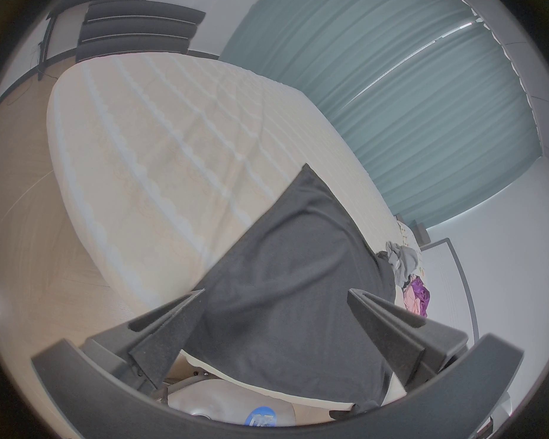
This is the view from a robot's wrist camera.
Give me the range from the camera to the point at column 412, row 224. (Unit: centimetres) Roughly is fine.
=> It's 151 centimetres away.
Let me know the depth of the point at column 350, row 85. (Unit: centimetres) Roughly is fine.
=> About 103 centimetres.
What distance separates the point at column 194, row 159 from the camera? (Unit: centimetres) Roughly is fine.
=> Its depth is about 20 centimetres.
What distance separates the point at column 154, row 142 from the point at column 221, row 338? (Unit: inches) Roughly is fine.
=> My estimate is 10 inches.
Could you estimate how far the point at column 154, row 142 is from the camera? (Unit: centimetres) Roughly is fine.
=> Around 16 centimetres.
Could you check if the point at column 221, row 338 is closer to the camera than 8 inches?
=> Yes.
